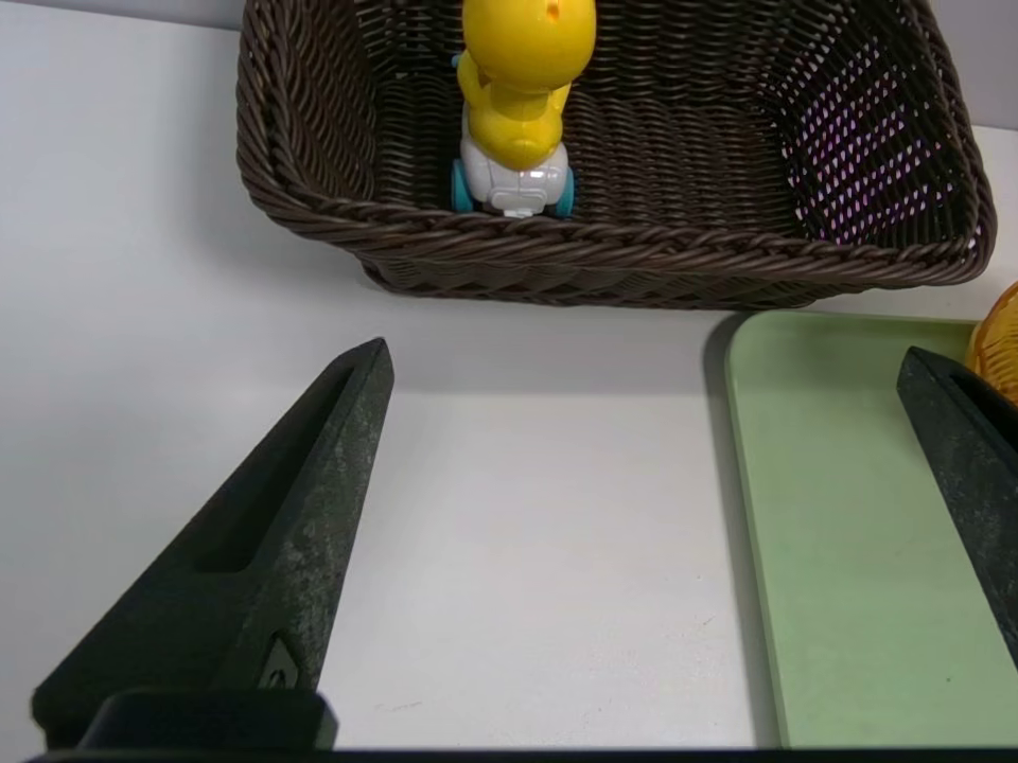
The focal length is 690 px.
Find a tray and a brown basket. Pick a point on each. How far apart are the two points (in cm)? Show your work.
Tray: at (867, 529), depth ≈ 32.6 cm
Brown basket: at (655, 264), depth ≈ 24.3 cm
Gap across the image ≈ 15.7 cm
Depth gap = 32.6 − 24.3 = 8.3 cm
Straight-line distance = √(gap across the image² + depth gap²) = √(15.7² + 8.3²) = 17.8 cm
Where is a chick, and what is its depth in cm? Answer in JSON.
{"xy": [519, 95], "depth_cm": 28.4}
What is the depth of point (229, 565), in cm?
7.5
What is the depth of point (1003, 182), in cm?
45.3
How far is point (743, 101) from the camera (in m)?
0.405
